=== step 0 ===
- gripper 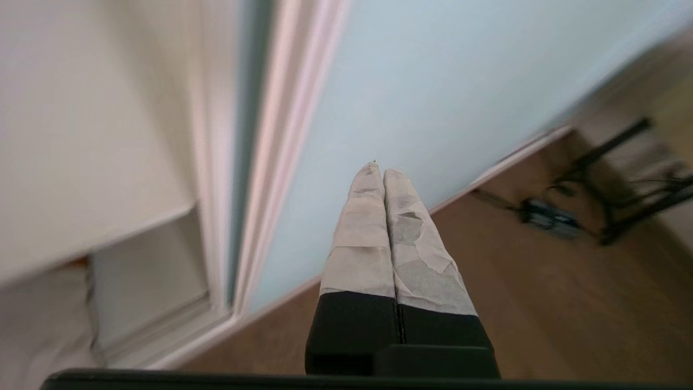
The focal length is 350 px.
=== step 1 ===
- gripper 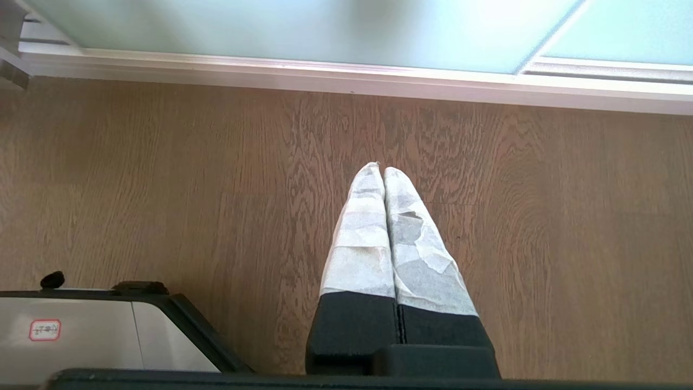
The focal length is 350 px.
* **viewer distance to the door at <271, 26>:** 59cm
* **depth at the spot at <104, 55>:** 68cm
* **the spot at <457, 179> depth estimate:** 73cm
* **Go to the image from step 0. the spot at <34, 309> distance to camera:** 60cm
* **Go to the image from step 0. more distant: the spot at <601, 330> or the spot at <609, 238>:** the spot at <609, 238>
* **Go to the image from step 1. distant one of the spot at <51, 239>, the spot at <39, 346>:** the spot at <51, 239>
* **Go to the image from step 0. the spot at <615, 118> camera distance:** 157cm
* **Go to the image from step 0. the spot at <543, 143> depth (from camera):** 162cm
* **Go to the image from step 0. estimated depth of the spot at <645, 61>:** 140cm
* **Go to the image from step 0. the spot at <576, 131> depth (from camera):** 174cm
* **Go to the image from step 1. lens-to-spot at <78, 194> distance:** 70cm
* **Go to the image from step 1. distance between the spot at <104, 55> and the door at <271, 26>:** 37cm
